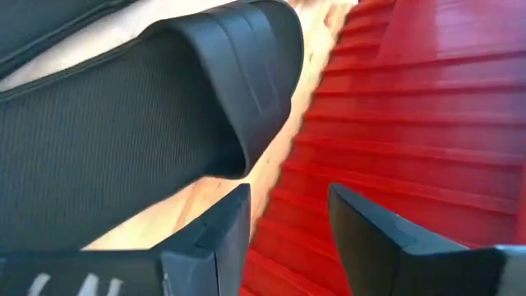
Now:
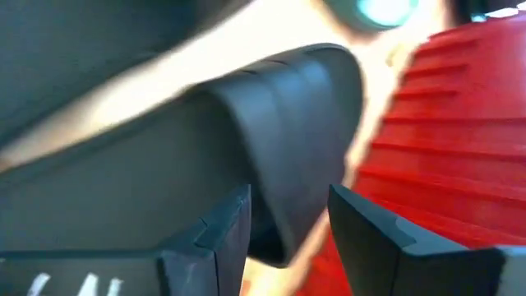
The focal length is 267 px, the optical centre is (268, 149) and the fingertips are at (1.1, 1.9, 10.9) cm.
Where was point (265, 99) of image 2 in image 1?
[221, 38]
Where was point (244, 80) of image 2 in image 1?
[201, 20]
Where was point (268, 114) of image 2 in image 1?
[226, 52]
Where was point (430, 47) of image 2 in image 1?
[359, 9]
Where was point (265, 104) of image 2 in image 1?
[223, 42]
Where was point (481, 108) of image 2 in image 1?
[404, 55]
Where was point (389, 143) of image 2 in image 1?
[328, 91]
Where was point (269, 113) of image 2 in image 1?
[227, 52]
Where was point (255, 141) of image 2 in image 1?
[217, 75]
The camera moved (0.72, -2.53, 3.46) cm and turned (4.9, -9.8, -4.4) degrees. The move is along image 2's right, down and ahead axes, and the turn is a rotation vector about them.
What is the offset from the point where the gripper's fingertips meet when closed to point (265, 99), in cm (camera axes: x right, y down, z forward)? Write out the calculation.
Same point in image 1: (221, 38)
Lens distortion: small
Without the rotation = (221, 38) rotated by (-4.9, 9.8, 4.4) degrees = (275, 64)
Shift in y = 64 − 99 = -35 px
Pixels from centre = 64 − 149 = -85 px
Depth = (focal length × move down − pixels from centre × move ahead) / shift = (267 × (-2.53) − (-85) × 3.46) / (-35) = (-675.51 − (-294.1)) / (-35) = -381.41 / (-35) = 10.9 cm
Right of the camera = (x − centre x) × depth / focal length = (265 − 268) × 10.9 / 267 = -0.1 cm
Down from the camera = (y − centre y) × depth / focal length = (99 − 149) × 10.9 / 267 = -2.0 cm
From the fingertips = (right, down, depth) − fingertips = (-0.1, -2.0, 10.9) − (1.1, 1.9, 10.9) = (-1.2, -3.9, 0.0) cm
Between the fingers? no
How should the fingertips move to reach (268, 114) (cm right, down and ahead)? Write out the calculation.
Same point in image 1: (226, 52)
Lens distortion: small
Without the rotation = (226, 52) rotated by (-4.9, 9.8, 4.4) degrees = (279, 77)
Shift in y = 77 − 114 = -37 px
Pixels from centre = 77 − 149 = -72 px
Depth = (focal length × move down − pixels from centre × move ahead) / shift = (267 × (-2.53) − (-72) × 3.46) / (-37) = (-675.51 − (-249.12)) / (-37) = -426.39 / (-37) = 11.5 cm
Right of the camera = (x − centre x) × depth / focal length = (268 − 268) × 11.5 / 267 = 0.0 cm
Down from the camera = (y − centre y) × depth / focal length = (114 − 149) × 11.5 / 267 = -1.5 cm
From the fingertips = (right, down, depth) − fingertips = (0.0, -1.5, 11.5) − (1.1, 1.9, 10.9) = (-1.1, -3.4, 0.6) cm
Between the fingers? no
